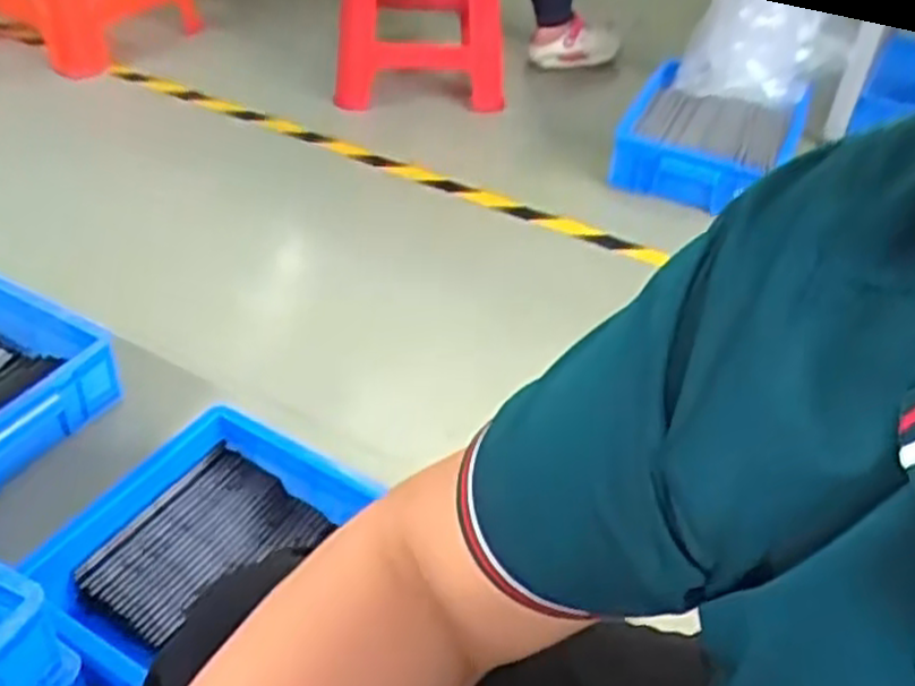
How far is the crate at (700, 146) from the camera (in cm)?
145.4
